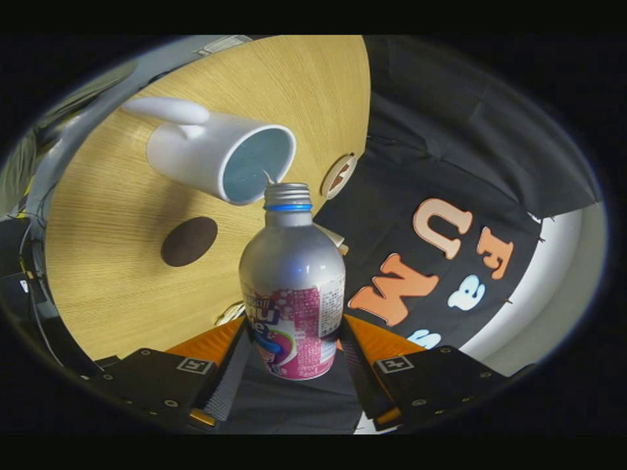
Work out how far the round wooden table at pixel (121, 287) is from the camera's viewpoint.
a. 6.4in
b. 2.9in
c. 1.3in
a. 6.4in
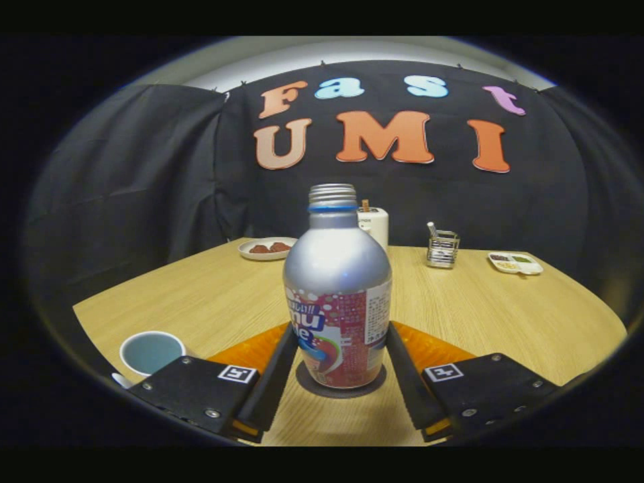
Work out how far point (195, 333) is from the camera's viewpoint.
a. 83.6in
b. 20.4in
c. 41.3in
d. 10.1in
d. 10.1in
